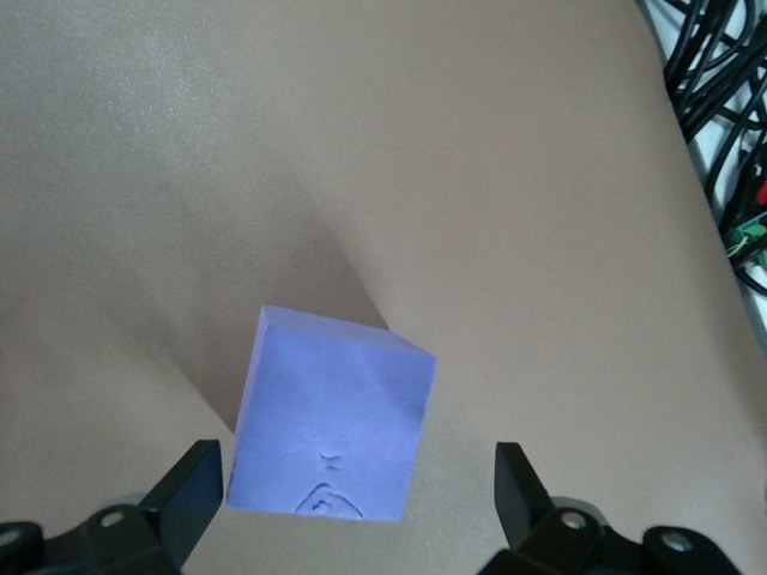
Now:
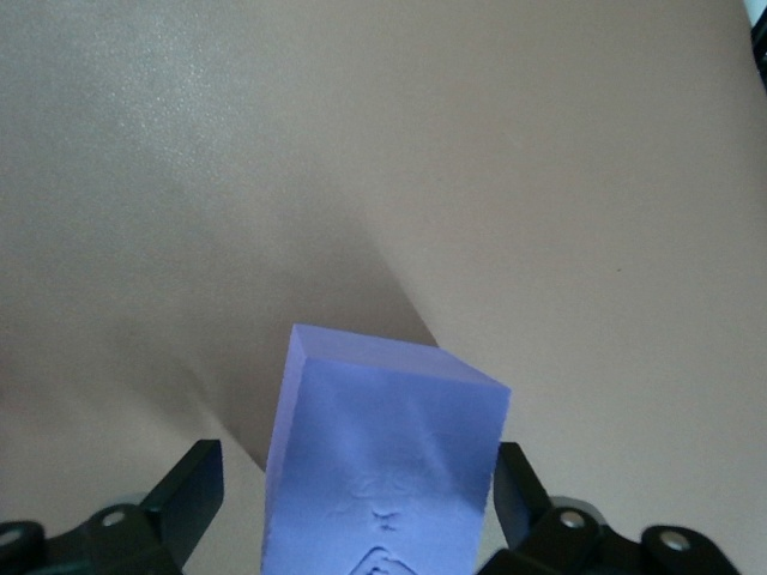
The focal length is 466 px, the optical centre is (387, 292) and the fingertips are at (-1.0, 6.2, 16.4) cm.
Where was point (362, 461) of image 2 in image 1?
[312, 412]
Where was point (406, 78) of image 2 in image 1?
[366, 97]
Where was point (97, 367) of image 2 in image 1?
[90, 336]
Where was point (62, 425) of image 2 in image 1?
[58, 386]
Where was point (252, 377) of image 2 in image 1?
[225, 350]
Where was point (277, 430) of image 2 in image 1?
[246, 392]
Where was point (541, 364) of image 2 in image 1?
[479, 347]
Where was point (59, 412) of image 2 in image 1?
[55, 374]
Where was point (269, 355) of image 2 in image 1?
[240, 330]
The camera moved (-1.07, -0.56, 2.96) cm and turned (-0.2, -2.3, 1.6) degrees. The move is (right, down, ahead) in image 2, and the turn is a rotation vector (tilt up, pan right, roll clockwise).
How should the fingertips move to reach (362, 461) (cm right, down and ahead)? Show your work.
Match in image 1: (312, 412)
Lens distortion: small
With the camera's turn undone = (312, 412) rotated by (0.2, 2.3, -1.6) degrees = (334, 411)
Shift in y = 411 - 461 = -50 px
Pixels from centre = 411 - 292 = 119 px
Depth = (focal length · move down - pixels from centre · move ahead) / shift = (466 · (-0.56) - 119 · 2.96) / (-50) = (-260.96 - 352.24) / (-50) = -613.2 / (-50) = 12.3 cm
Right of the camera = (x - centre x) · depth / focal length = (362 - 387) · 12.3 / 466 = -0.7 cm
Down from the camera = (y - centre y) · depth / focal length = (461 - 292) · 12.3 / 466 = 4.5 cm
Offset = (right, down, depth) - fingertips = (-0.7, 4.5, 12.3) - (-1.0, 6.2, 16.4) = (0.3, -1.7, -4.1) cm
Is that point where the fingertips would close? no
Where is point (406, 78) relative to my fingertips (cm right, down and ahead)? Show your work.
Match in image 1: (366, 97)
Lens distortion: small
With the camera's turn undone = (366, 97) rotated by (0.2, 2.3, -1.6) degrees = (379, 96)
Shift in x = 379 - 406 = -27 px
Pixels from centre = 379 - 387 = -8 px
Depth = (focal length · move right - pixels from centre · move ahead) / shift = (466 · (-1.07) - (-8) · 2.96) / (-27) = (-498.62 - (-23.68)) / (-27) = -474.94 / (-27) = 17.6 cm
Right of the camera = (x - centre x) · depth / focal length = (406 - 387) · 17.6 / 466 = 0.7 cm
Down from the camera = (y - centre y) · depth / focal length = (78 - 292) · 17.6 / 466 = -8.1 cm
Offset = (right, down, depth) - fingertips = (0.7, -8.1, 17.6) - (-1.0, 6.2, 16.4) = (1.7, -14.3, 1.2) cm
Is that point where the fingertips would close? no
